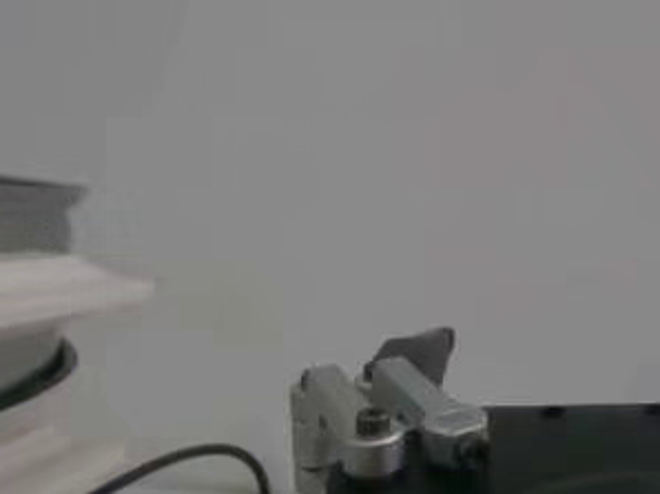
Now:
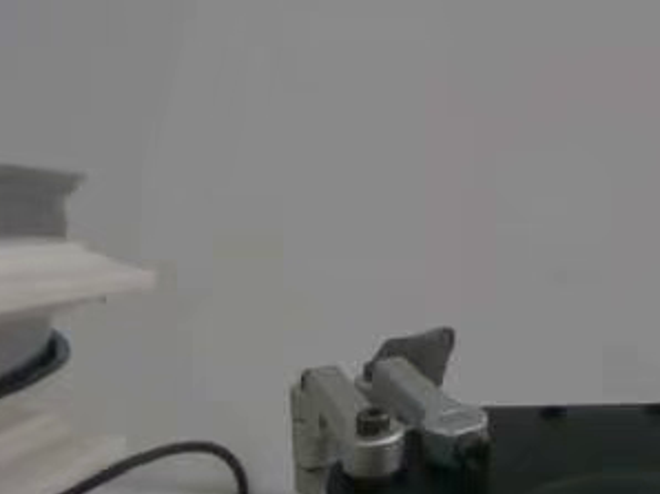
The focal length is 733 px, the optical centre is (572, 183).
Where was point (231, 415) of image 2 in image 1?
[251, 417]
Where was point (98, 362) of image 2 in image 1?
[113, 366]
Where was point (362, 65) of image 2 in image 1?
[373, 68]
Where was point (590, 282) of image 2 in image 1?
[605, 282]
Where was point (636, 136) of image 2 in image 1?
[650, 133]
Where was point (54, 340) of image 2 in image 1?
[62, 349]
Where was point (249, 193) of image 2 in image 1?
[264, 198]
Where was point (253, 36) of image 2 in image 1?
[266, 41]
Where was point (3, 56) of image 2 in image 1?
[25, 67]
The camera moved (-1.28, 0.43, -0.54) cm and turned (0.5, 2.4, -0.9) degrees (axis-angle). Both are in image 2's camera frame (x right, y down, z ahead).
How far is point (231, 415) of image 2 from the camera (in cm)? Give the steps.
In image 1: (251, 417)
Lens distortion: small
With the camera's turn undone = (251, 417) rotated by (-0.5, -2.4, 0.9) degrees = (209, 423)
Disparity in x = 209 − 231 = -22 px
Pixels from centre = 209 − 572 = -363 px
Depth = (focal length × move right − pixels from centre × move ahead) ÷ disparity = (733 × (-1.28) − (-363) × (-0.54)) ÷ (-22) = (-938.24 − 196.02) ÷ (-22) = -1134.26 ÷ (-22) = 51.6 cm
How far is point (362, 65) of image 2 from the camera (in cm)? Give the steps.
In image 1: (373, 68)
Lens distortion: small
With the camera's turn undone = (373, 68) rotated by (-0.5, -2.4, 0.9) degrees = (342, 70)
Disparity in x = 342 − 362 = -20 px
Pixels from centre = 342 − 572 = -230 px
Depth = (focal length × move right − pixels from centre × move ahead) ÷ disparity = (733 × (-1.28) − (-230) × (-0.54)) ÷ (-20) = (-938.24 − 124.2) ÷ (-20) = -1062.44 ÷ (-20) = 53.1 cm
